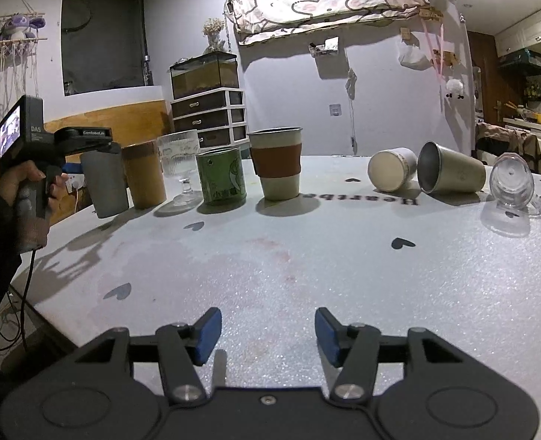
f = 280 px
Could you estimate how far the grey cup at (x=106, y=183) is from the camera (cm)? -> About 39.2 centimeters from the camera.
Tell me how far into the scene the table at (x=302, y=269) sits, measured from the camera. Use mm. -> Approximately 229 millimeters.
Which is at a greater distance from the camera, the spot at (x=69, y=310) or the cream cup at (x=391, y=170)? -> The cream cup at (x=391, y=170), I'd say.
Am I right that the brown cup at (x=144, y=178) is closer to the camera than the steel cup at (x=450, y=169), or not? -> no
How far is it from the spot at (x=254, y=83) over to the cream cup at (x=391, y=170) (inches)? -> approx 44.8 inches
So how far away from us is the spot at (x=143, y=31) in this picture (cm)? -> It's about 135.8 centimeters away.
